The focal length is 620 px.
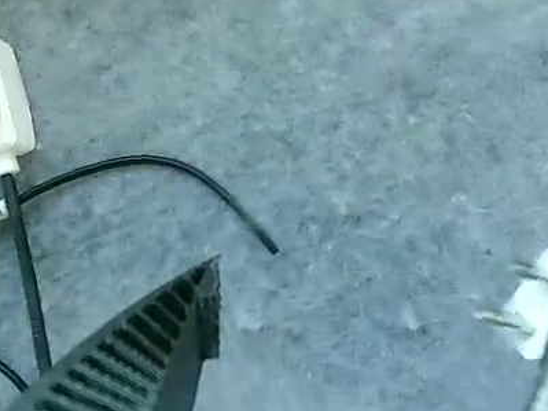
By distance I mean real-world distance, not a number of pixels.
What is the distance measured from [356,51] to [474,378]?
0.426ft

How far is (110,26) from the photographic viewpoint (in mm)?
251

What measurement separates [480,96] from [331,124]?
55mm

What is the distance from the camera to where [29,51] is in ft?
0.840

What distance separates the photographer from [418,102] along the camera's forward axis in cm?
23.6

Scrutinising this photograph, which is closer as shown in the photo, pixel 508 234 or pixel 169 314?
pixel 169 314

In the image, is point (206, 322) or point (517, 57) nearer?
point (206, 322)

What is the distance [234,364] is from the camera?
0.806 ft

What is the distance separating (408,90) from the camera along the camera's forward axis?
0.236 metres

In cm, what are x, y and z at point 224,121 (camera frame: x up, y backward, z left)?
(3.3, -24.5, 2.0)

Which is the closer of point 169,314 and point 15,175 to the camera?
point 169,314

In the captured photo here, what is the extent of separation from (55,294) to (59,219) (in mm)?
31

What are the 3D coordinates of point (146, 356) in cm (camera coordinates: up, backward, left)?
(-2.5, -10.1, 2.1)

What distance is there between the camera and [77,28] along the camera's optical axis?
253 millimetres

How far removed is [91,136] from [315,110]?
0.092m

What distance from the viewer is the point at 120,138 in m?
0.251

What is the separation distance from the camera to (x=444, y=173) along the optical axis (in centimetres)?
23.5

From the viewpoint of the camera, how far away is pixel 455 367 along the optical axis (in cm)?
23.5

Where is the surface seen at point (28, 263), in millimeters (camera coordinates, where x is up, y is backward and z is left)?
(-23, -242, 97)

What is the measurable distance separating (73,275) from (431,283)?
0.143m

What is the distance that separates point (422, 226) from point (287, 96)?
7.1 cm
